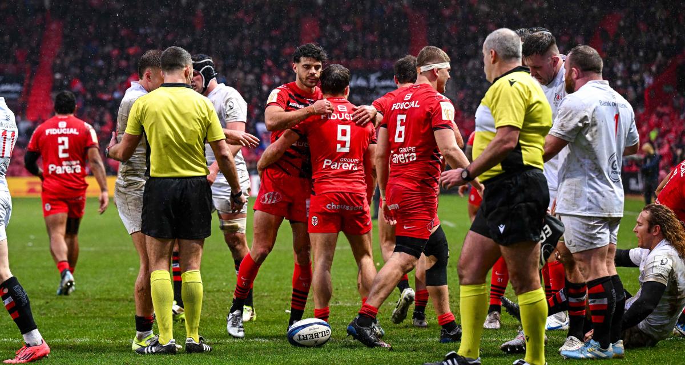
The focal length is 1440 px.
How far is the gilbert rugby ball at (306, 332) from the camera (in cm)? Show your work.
Opposite edges: (287, 332), (331, 332)
Physical size: about 33.3 cm
Apparent size = 331 - 287 = 44 px
Depth = focal length * physical size / apparent size = 1440 * 33.3 / 44 = 1089.8 cm
